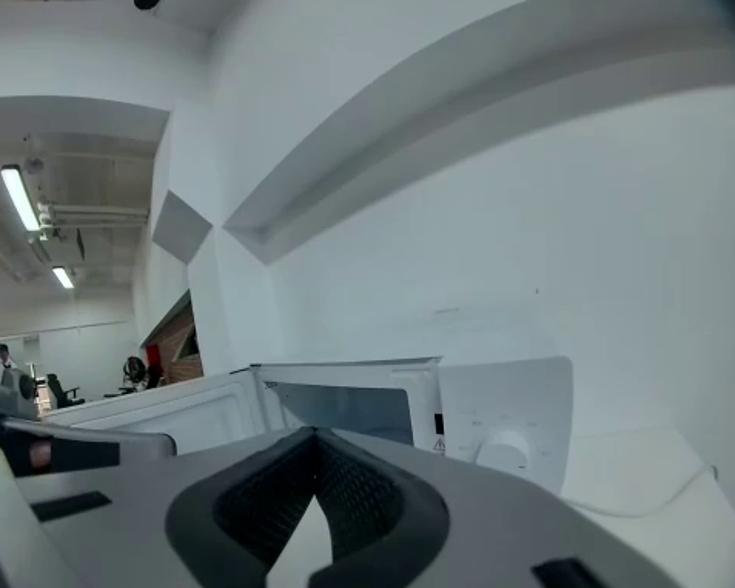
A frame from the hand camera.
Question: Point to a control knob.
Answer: (506, 450)

